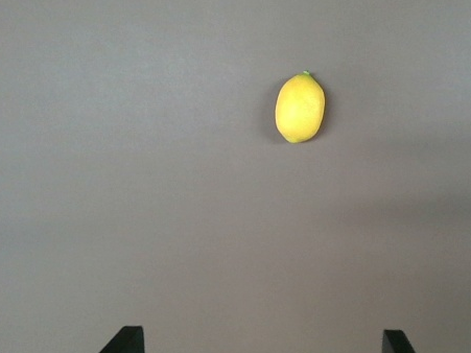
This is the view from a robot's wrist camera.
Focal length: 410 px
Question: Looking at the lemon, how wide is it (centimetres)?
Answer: 6.1 cm.

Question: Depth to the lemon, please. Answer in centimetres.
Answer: 50.2 cm.

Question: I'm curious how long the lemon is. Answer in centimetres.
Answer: 8.6 cm.

